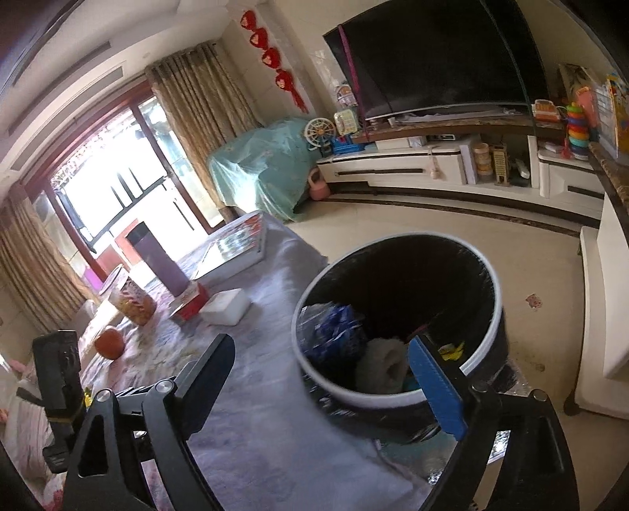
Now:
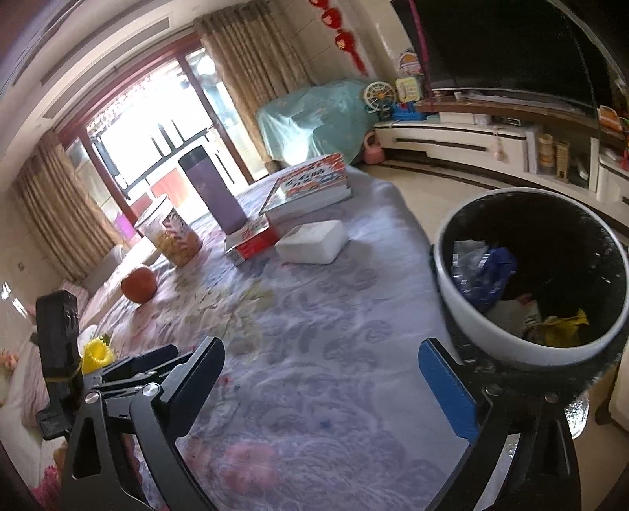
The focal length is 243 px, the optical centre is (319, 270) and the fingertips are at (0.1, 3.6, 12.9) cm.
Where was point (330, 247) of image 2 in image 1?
[233, 312]
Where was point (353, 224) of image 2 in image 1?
[258, 287]
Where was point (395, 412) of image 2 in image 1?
[263, 434]
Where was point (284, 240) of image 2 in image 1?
[205, 307]
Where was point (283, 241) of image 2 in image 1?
[204, 308]
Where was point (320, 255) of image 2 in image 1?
[226, 320]
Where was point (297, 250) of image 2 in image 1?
[212, 316]
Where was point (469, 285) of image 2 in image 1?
[308, 344]
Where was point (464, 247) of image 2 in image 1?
[309, 312]
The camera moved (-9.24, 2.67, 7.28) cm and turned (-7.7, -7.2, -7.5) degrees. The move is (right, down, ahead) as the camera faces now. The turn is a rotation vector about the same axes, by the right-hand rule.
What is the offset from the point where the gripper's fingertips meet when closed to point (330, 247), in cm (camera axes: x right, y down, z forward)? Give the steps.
Match in image 1: (233, 312)
Lens distortion: too large to triangulate
Depth: about 25.8 cm
Right of the camera = (x - centre x) * depth / focal length = (330 - 319) * 25.8 / 243 = 1.2 cm
Down from the camera = (y - centre y) * depth / focal length = (247 - 270) * 25.8 / 243 = -2.4 cm
Offset = (right, down, depth) - fingertips = (1.2, -2.4, 25.8) - (0.1, 3.6, 12.9) = (1.1, -6.0, 12.9) cm
If I closed now, would that point be between the fingertips? no
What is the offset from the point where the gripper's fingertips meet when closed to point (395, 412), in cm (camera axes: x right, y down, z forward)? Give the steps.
Match in image 1: (263, 434)
Lens distortion: too large to triangulate
Depth: about 12.9 cm
Right of the camera: about 4.8 cm
Down from the camera: about 9.1 cm
Offset = (right, down, depth) - fingertips = (4.8, 9.1, 12.9) - (0.1, 3.6, 12.9) = (4.7, 5.5, 0.0) cm
If I closed now, would that point be between the fingertips? no
